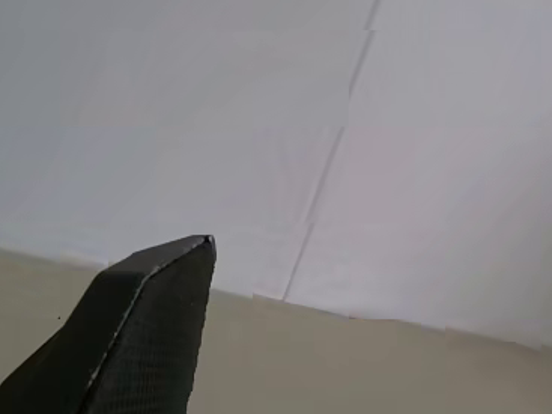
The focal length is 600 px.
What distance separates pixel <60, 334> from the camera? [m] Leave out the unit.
0.070
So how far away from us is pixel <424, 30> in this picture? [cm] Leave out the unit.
61.6
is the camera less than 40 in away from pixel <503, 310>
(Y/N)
Y
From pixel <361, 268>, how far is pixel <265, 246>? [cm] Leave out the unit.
12.2
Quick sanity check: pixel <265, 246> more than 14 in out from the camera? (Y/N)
Y
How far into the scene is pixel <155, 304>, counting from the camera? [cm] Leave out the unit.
7.9
